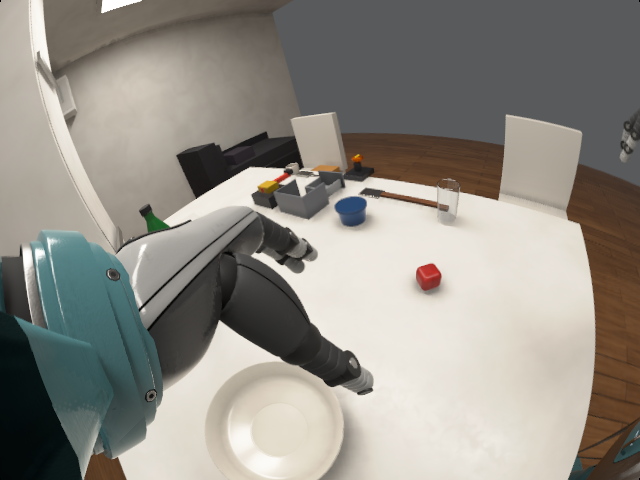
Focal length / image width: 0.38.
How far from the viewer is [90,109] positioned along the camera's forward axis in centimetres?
167.7

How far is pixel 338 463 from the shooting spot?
0.259 metres

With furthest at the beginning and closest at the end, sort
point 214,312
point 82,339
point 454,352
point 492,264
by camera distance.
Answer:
point 492,264, point 454,352, point 214,312, point 82,339

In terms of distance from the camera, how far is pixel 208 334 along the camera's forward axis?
0.214 ft

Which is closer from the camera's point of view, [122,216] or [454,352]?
[454,352]

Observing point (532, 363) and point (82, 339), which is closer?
point (82, 339)

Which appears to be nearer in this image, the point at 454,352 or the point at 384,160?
the point at 454,352

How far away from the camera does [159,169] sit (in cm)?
269.5

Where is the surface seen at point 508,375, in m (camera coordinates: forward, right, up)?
(0.285, 0.334, -0.240)

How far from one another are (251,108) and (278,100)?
601 mm

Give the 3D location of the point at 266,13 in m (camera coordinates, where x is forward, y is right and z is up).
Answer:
(2.885, -0.964, 4.083)

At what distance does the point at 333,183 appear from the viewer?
948 mm

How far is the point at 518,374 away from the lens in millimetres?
277

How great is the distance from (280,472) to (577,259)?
84.6cm

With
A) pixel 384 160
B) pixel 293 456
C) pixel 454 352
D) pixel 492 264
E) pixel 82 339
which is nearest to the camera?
pixel 82 339

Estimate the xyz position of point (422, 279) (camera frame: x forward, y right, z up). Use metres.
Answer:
(0.475, 0.218, -0.084)

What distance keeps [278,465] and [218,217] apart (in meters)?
0.404

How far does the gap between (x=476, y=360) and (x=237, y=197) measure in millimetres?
1228

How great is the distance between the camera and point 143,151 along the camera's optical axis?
8.018 ft

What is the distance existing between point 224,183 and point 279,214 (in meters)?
0.800

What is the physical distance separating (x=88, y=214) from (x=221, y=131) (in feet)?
9.899

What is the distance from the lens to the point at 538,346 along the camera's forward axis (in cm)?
29.5

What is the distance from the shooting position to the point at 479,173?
2.438 meters
